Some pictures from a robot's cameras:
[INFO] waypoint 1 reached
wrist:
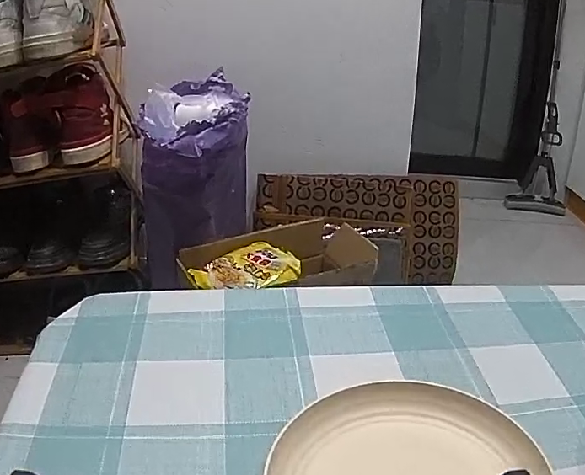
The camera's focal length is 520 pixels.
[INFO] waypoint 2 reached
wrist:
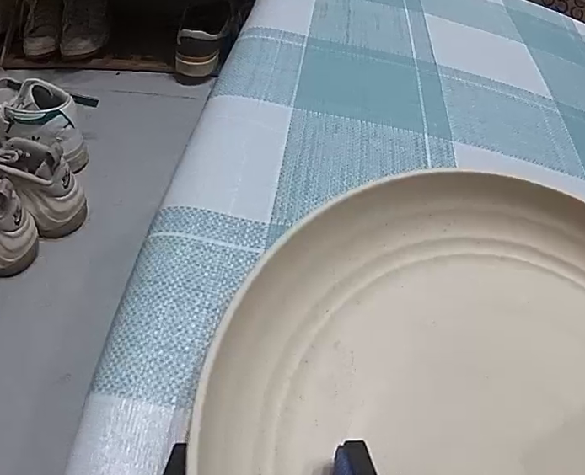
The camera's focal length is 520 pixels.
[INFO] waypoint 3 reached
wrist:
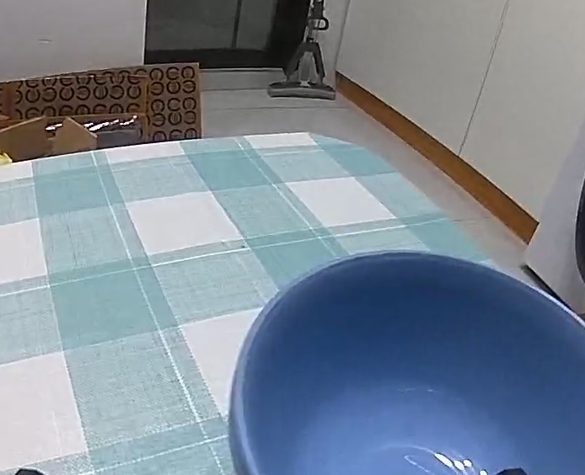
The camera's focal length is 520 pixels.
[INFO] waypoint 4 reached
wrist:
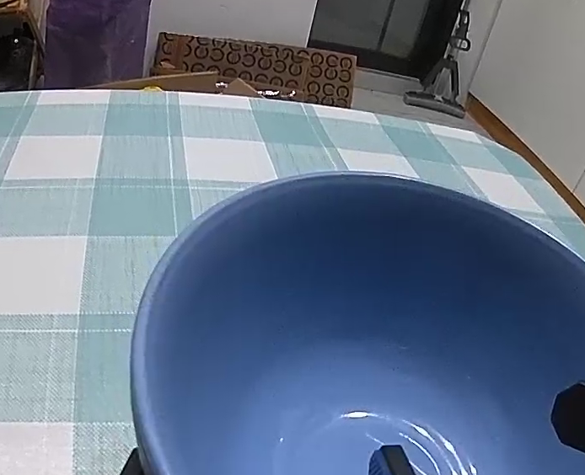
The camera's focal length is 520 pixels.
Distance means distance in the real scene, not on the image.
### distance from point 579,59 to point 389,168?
Around 1.454 m, point to point.

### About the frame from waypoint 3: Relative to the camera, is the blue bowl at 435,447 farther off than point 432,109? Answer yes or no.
no

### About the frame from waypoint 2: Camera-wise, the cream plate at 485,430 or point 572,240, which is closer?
The cream plate at 485,430 is closer.

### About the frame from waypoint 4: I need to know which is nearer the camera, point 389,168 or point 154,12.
Point 389,168, I think.

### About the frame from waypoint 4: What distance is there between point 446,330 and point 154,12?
Approximately 1.152 m.

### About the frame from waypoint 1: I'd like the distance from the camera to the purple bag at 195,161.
Depth: 0.852 m.

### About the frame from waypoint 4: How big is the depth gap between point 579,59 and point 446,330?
1.311 m.

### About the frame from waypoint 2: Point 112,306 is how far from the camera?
Looks like 0.660 m.

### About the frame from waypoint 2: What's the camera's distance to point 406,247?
The depth is 0.165 m.

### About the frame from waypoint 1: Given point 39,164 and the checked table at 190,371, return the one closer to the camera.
the checked table at 190,371

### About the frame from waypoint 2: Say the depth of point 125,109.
Somewhere near 0.938 m.

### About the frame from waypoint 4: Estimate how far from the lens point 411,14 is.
Somewhere near 1.950 m.

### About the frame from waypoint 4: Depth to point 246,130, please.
0.508 m from the camera.

